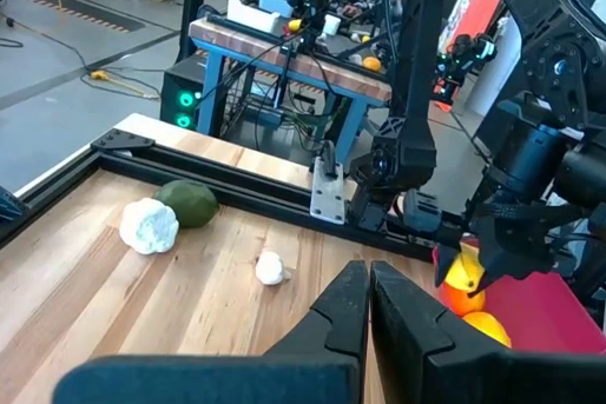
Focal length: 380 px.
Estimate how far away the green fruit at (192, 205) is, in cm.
42.9
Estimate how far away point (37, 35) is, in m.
3.015
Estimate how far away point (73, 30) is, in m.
3.384
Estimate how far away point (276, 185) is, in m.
0.567
